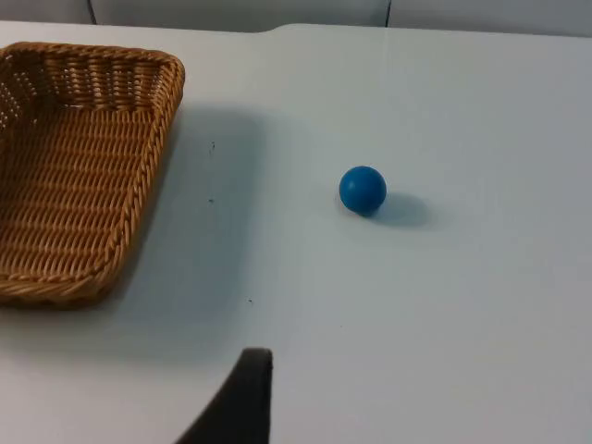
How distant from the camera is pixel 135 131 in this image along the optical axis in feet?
1.826

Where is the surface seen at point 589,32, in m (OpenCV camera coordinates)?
(0.382, -0.266, 0.735)

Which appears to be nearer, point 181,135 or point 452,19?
point 181,135

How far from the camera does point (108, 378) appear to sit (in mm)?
402

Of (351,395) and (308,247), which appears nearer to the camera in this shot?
(351,395)

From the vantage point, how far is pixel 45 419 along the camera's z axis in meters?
0.383

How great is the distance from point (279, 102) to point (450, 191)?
20.5 centimetres

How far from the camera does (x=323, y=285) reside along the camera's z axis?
45.6 cm

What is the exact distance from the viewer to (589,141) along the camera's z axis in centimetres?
57.2

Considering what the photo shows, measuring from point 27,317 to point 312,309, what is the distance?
217 mm

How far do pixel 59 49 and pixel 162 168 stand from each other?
15.5 cm

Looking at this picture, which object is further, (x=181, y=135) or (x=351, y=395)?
(x=181, y=135)

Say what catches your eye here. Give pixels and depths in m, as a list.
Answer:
- ball (361, 190): 0.482 m
- basket (146, 190): 0.444 m

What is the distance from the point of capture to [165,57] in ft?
1.762

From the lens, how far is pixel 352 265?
1.540 ft

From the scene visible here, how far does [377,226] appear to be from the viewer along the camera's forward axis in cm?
49.7

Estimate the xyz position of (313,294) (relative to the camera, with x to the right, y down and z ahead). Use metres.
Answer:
(0.015, 0.045, 0.450)

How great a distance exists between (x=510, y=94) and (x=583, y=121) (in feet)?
0.259
